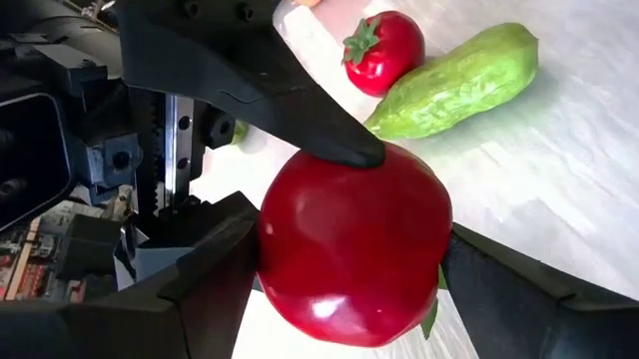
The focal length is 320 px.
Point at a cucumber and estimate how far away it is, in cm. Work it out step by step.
Location: (471, 80)
Opposite edges: (437, 58), (470, 116)
Apparent size = sqrt((470 - 437)^2 + (116 - 58)^2) = 67 px
Physical size ≈ 4.6 cm
Distance = focal length * physical size / apparent size = 320 * 4.6 / 67 = 22.0 cm
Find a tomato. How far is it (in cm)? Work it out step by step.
Location: (355, 222)
Opposite edges: (258, 222), (442, 259)
Apparent size = sqrt((442 - 258)^2 + (259 - 222)^2) = 188 px
Physical size ≈ 5.5 cm
Distance = focal length * physical size / apparent size = 320 * 5.5 / 188 = 9.4 cm
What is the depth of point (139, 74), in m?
0.093
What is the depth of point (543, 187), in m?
0.193
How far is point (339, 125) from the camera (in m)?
0.093
